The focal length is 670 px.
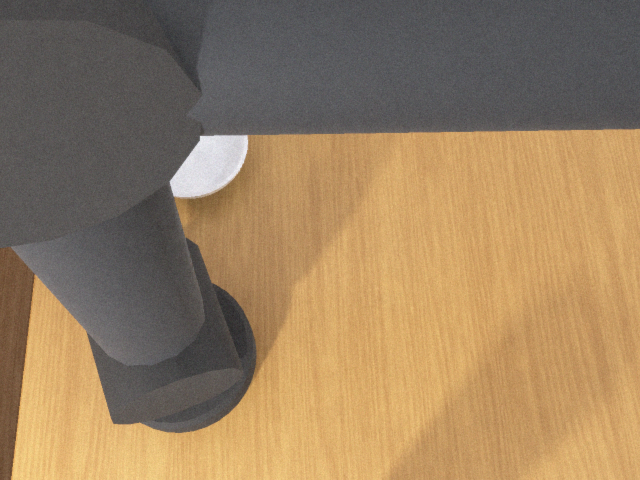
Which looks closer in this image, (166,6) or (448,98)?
(166,6)

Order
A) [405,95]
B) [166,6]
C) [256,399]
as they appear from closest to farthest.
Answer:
[166,6] → [405,95] → [256,399]

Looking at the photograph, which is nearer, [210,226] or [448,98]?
[448,98]

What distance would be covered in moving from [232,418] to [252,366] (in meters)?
0.04

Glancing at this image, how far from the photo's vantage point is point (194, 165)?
603 millimetres

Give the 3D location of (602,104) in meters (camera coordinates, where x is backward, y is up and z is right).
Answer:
(-0.184, 0.037, 0.078)

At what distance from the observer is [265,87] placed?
166 mm

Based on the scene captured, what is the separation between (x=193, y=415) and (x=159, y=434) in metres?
0.05

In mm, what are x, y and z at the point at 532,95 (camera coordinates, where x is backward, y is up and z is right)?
(-178, 38, 56)

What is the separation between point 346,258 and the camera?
573 mm

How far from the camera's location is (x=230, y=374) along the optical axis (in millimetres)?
440

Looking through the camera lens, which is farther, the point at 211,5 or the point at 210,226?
the point at 210,226

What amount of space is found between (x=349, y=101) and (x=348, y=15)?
23 mm

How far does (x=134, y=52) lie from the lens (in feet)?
0.47

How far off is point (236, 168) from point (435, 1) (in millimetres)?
421

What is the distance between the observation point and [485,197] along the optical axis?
59.3 centimetres

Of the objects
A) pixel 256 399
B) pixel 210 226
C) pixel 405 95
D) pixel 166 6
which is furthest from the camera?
pixel 210 226

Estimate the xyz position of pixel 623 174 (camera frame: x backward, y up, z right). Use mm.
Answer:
(-600, 59, 271)

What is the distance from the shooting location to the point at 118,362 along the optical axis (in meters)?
0.41

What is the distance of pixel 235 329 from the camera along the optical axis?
1.689 feet

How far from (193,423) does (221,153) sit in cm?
24.2

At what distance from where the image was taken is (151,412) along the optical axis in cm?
44.8

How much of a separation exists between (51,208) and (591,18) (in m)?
0.15
